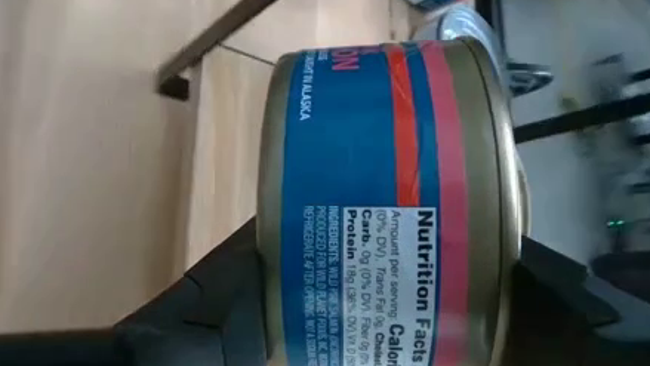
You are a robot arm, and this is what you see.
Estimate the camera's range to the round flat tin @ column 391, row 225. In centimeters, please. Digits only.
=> 8.1
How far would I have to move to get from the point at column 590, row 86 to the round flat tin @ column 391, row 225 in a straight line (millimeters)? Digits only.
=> 3327
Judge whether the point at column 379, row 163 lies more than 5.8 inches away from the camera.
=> Nope.
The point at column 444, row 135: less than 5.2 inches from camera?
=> Yep.
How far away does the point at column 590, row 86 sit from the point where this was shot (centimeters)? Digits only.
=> 291.6
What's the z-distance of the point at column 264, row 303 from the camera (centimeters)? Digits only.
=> 8.3
